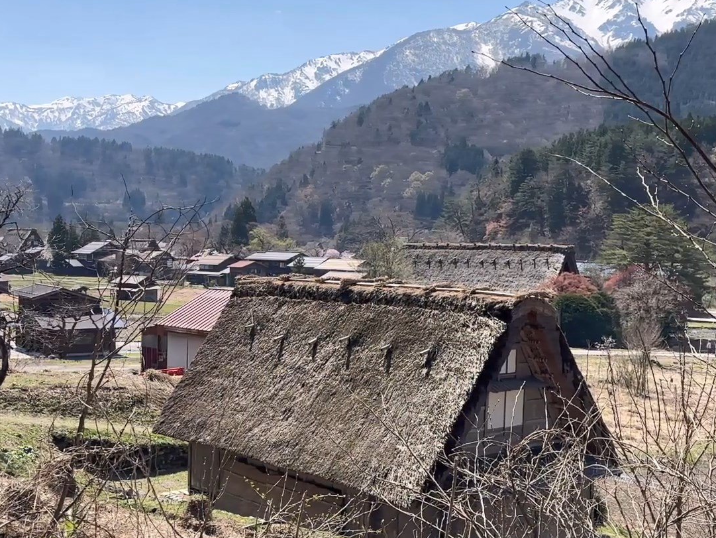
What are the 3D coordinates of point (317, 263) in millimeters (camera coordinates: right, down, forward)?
(-3361, -442, 69295)

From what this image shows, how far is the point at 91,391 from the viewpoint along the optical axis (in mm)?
8093

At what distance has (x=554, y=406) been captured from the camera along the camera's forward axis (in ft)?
40.1

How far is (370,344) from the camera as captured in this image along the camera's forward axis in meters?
13.6

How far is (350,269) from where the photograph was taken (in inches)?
2509

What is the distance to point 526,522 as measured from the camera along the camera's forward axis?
325 cm

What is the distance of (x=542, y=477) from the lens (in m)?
4.07

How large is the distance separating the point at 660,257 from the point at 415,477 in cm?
3254

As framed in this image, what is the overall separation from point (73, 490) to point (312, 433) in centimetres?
563

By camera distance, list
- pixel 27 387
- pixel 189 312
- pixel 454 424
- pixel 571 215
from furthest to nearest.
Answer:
pixel 571 215 → pixel 189 312 → pixel 27 387 → pixel 454 424

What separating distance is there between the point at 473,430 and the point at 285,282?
18.4 ft

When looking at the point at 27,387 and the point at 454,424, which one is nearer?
the point at 454,424

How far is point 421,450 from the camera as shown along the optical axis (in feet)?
37.5

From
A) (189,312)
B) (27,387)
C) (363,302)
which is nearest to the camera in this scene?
(363,302)

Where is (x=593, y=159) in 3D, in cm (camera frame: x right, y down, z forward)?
(1855, -864, 6735)

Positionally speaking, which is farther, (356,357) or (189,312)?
(189,312)

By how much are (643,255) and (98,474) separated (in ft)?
127

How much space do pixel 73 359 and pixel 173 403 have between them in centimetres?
2133

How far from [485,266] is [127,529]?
117 feet

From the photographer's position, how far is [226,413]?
14217mm

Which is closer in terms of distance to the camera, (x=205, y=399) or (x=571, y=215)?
(x=205, y=399)

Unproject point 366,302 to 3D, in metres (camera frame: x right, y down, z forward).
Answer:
(0.14, 0.58, 14.44)

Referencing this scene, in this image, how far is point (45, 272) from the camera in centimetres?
7068
